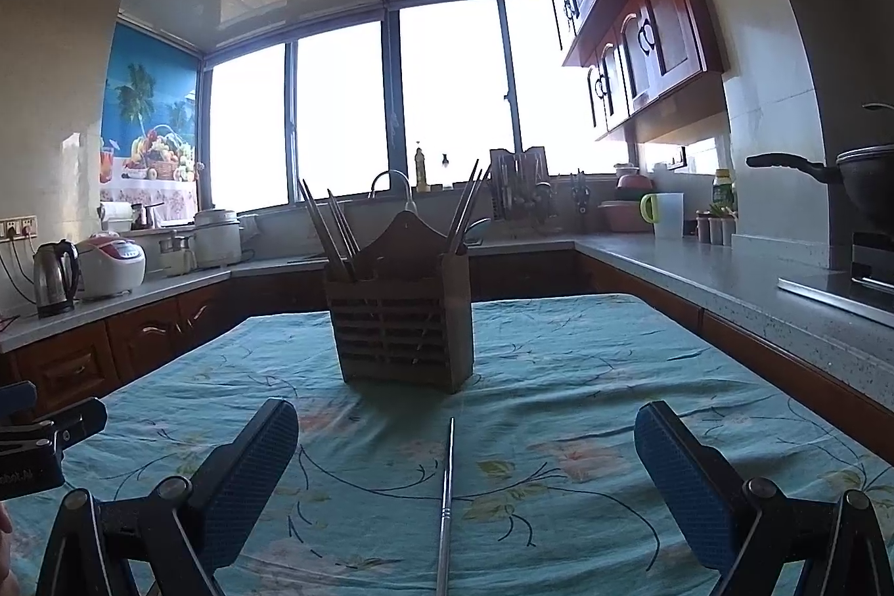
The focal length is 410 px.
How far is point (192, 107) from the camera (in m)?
2.01
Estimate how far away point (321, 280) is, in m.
1.51
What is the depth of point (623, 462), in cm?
24.3
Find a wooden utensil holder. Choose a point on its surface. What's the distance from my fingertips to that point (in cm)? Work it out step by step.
Where the fingertips would meet: pixel (467, 395), depth ≈ 12.9 cm
Wooden utensil holder: pixel (398, 330), depth ≈ 40.7 cm
Ahead = object depth - fingertip depth = 40.7 - 12.9 = 27.8 cm
Right of the fingertips ≈ -6.8 cm
Down from the fingertips ≈ 1.0 cm
Straight-line distance = √(ahead² + right² + down²) = √(27.8² + (-6.8)² + 1.0²) = 28.6 cm
